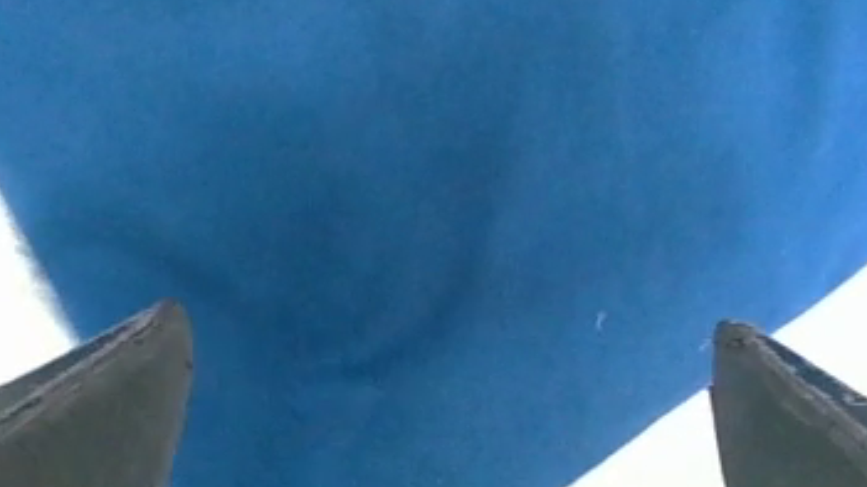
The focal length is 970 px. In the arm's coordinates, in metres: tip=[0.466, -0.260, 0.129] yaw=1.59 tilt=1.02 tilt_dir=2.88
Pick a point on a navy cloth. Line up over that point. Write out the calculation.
Navy cloth: at (492, 75)
Going straight down, the gripper lands at: (311, 324)
Gap right in the image ~ 0.046 m
Gap up in the image ~ 0.064 m
Image right, in the arm's axes = (cos(yaw), sin(yaw)) = (cos(1.59), sin(1.59)) = (-0.019, 1.000)
Image up, in the arm's axes = (-sin(yaw), cos(yaw)) = (-1.000, -0.019)
Move = gap right * image right + gap up * image up = 0.046 * (-0.019, 1.000) + 0.064 * (-1.000, -0.019) = (-0.065, 0.045) m
Target = tip + move = (0.466, -0.260) + (-0.065, 0.045) = (0.401, -0.215) m
Distance to move = sqrt((-0.065)**2 + 0.045**2) = 0.079 m
Lined up to begin with (within 0.02 m)? 0.079 >= 0.02, so no
